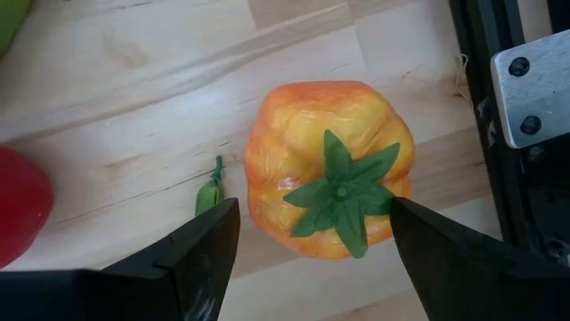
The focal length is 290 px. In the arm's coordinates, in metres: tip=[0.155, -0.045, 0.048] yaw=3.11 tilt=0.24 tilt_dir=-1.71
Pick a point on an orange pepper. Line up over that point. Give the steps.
Orange pepper: pixel (331, 168)
Where the gripper would land: (317, 211)
Error right in the image ≈ 0.004 m
Error up in the image ≈ 0.017 m
Image right, in the arm's axes = (cos(yaw), sin(yaw)) = (cos(3.11), sin(3.11)) = (-1.000, 0.032)
Image up, in the arm's axes = (-sin(yaw), cos(yaw)) = (-0.032, -1.000)
Move = error right · image right + error up · image up = 0.004 · (-1.000, 0.032) + 0.017 · (-0.032, -1.000) = (-0.005, -0.017) m
Target = tip + move = (0.155, -0.045) + (-0.005, -0.017) = (0.150, -0.062) m
Length of the move = √((-0.005)² + (-0.017)²) = 0.018 m
Lined up before moving (within 0.02 m)? 0.018 < 0.02, so yes
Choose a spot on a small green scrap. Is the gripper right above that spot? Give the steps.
Small green scrap: pixel (207, 195)
Where the gripper would land: (317, 211)
Error right in the image ≈ -0.056 m
Error up in the image ≈ -0.008 m, ignoring height (the point only appears above the landing spot because of the viewpoint)
Image right, in the arm's axes = (cos(yaw), sin(yaw)) = (cos(3.11), sin(3.11)) = (-1.000, 0.032)
Image up, in the arm's axes = (-sin(yaw), cos(yaw)) = (-0.032, -1.000)
Move = error right · image right + error up · image up = -0.056 · (-1.000, 0.032) + (-0.008) · (-0.032, -1.000) = (0.056, 0.006) m
Target = tip + move = (0.155, -0.045) + (0.056, 0.006) = (0.211, -0.039) m
Length of the move = √(0.056² + 0.006²) = 0.056 m
Lined up (within 0.02 m)? 0.056 ≥ 0.02, so no
